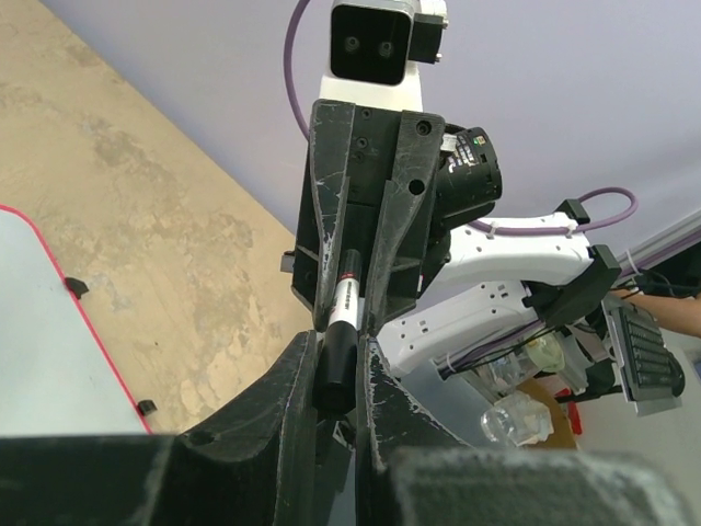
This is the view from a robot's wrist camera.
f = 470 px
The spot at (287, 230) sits 34.8 inches from the camera.
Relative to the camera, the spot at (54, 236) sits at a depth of 21.7 inches.
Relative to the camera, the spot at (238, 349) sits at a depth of 25.6 inches.
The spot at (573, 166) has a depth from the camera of 28.2 inches.
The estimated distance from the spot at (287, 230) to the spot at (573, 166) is 19.7 inches.
